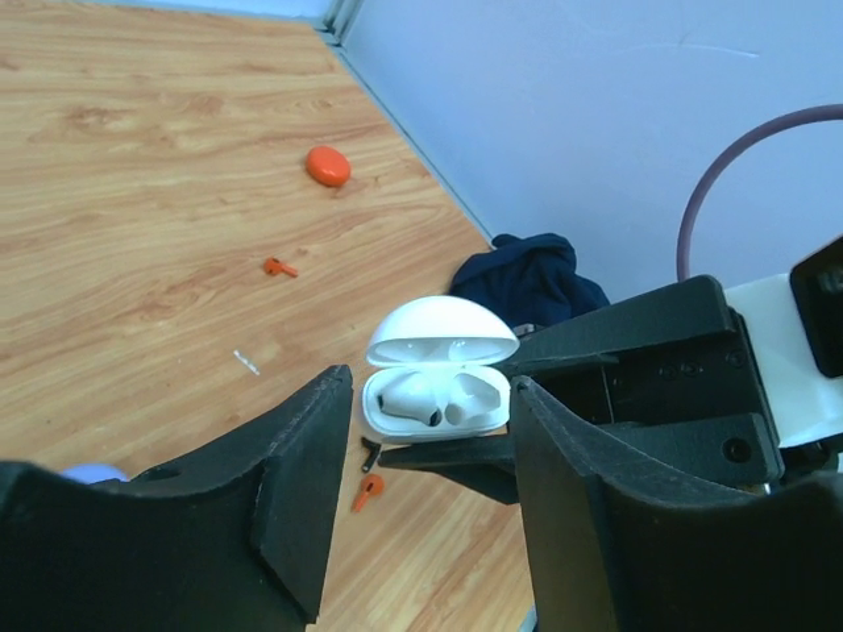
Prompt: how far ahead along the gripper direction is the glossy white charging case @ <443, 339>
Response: 7 mm

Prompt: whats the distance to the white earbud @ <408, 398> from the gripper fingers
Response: 7 mm

